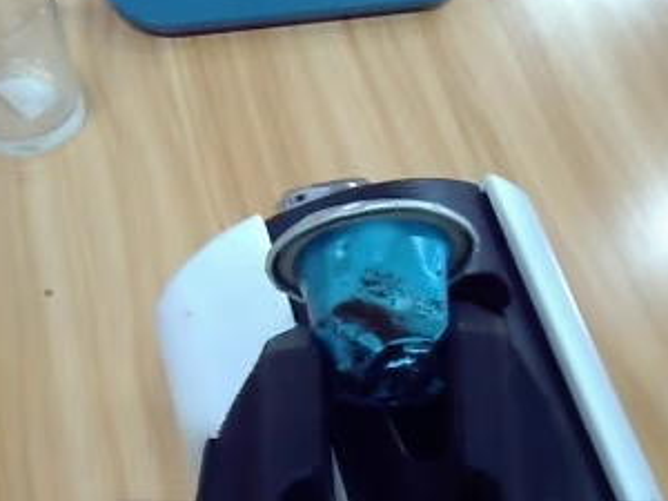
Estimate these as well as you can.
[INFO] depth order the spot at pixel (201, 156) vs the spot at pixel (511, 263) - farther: The spot at pixel (201, 156)
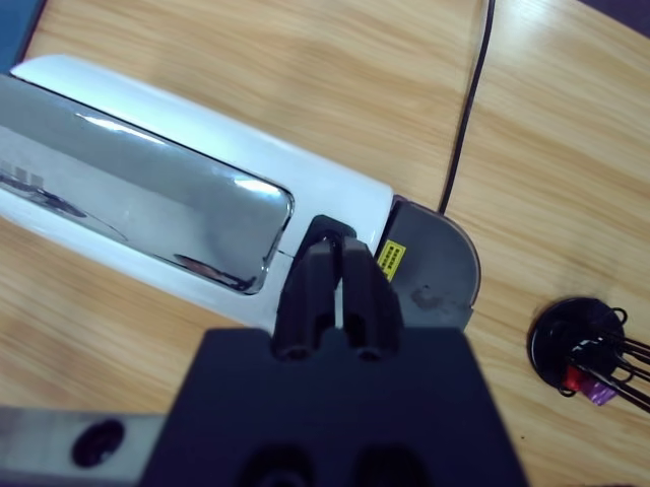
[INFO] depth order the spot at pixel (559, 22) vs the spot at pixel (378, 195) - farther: The spot at pixel (559, 22)
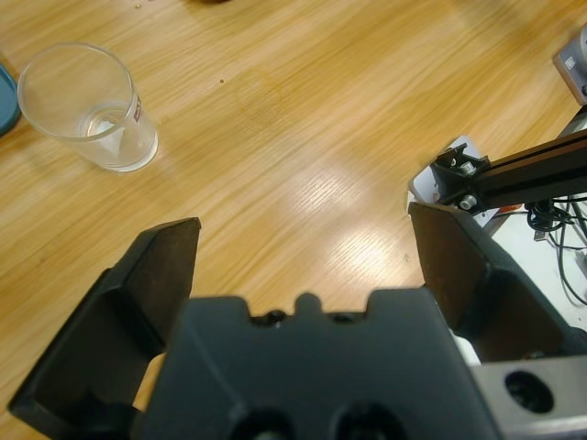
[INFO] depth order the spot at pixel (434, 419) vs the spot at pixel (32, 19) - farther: The spot at pixel (32, 19)
